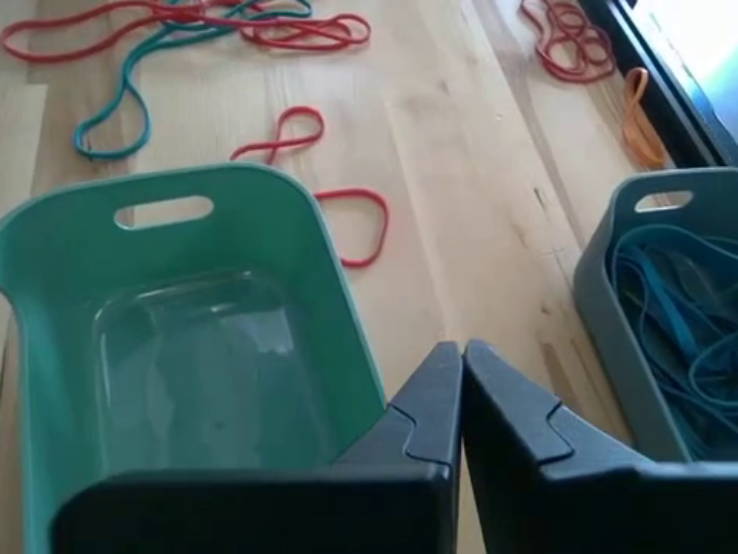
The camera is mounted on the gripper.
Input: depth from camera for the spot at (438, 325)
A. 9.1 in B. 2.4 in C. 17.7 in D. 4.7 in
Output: A.
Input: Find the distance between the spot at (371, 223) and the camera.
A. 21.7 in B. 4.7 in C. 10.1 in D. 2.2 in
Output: C.
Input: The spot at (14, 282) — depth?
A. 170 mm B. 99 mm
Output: A.
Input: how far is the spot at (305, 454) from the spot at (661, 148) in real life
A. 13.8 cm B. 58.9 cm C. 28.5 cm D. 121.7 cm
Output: C.
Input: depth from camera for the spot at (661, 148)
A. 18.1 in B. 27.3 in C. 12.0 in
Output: C.
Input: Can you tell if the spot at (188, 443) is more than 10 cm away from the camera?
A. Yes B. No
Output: A.
